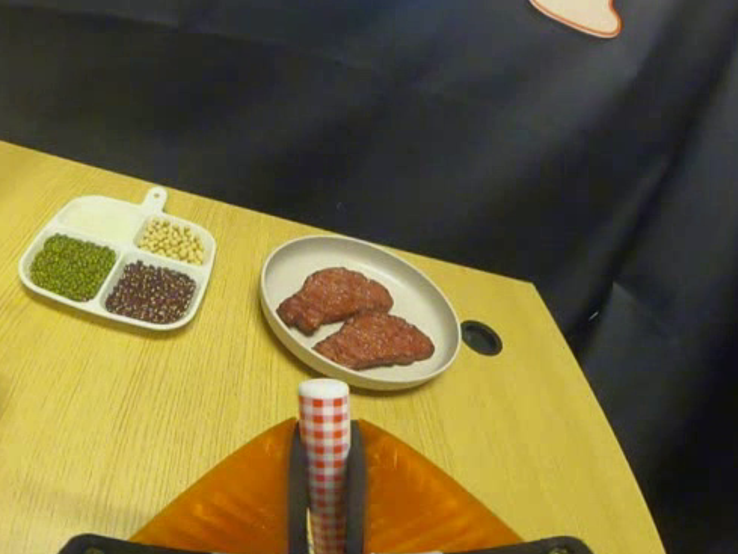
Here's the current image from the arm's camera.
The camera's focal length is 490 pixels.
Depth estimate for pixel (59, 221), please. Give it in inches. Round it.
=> 15
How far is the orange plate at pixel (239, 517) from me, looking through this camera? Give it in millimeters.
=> 89
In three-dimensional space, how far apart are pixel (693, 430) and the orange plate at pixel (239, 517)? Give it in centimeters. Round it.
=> 90
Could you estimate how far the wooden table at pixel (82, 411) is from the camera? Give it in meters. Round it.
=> 0.27
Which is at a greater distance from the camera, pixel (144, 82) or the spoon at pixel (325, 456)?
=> pixel (144, 82)
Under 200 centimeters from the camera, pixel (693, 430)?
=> Yes.
